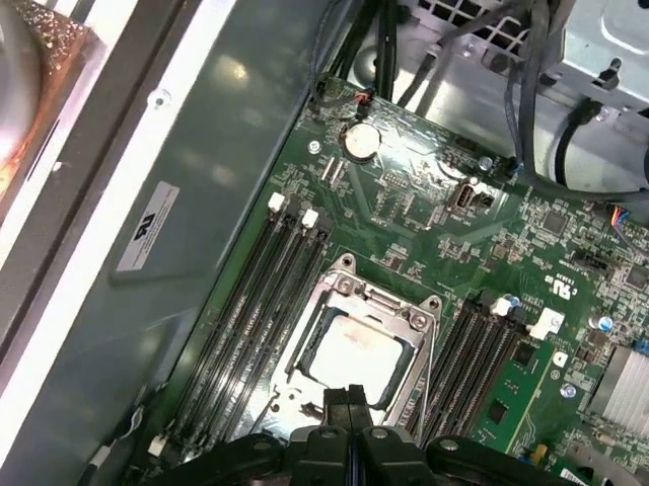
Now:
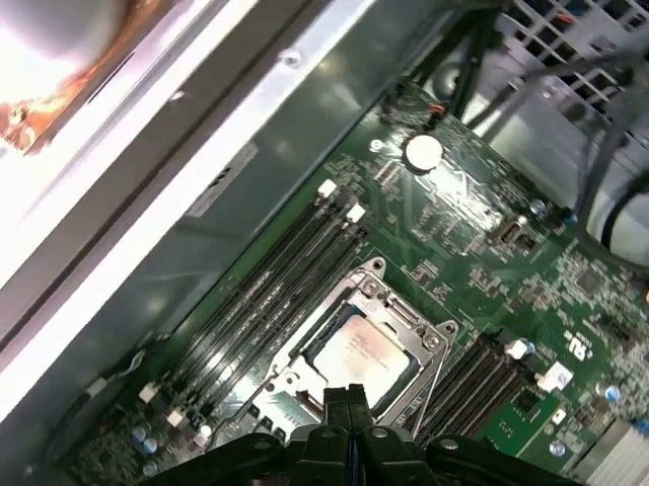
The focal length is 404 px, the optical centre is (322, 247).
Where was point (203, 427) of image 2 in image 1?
hidden
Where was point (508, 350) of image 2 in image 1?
[493, 310]
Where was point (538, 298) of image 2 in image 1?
[511, 251]
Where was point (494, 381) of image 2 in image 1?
[489, 343]
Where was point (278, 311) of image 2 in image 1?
[263, 332]
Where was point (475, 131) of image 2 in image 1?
[406, 107]
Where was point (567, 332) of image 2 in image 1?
[547, 276]
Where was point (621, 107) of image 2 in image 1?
[527, 49]
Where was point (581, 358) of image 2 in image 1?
[567, 298]
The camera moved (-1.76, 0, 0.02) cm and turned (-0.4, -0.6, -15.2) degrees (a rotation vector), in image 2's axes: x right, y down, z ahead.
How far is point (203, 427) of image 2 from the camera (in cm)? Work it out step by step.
Match in image 1: hidden, so can't triangulate
Estimated depth: about 22.2 cm
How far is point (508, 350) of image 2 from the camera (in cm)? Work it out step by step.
Match in image 1: (493, 310)
Lens distortion: small
With the camera's turn undone = (493, 310) rotated by (0.4, 0.6, 15.2) degrees = (475, 351)
Shift in x = 475 - 508 = -33 px
Pixels from centre = 475 - 322 = 153 px
Depth = (focal length * move right - pixels from centre * move ahead) / shift = (404 * (-1.76) - 153 * 0.02) / (-33) = (-711.04 - 3.06) / (-33) = -714.1 / (-33) = 21.6 cm
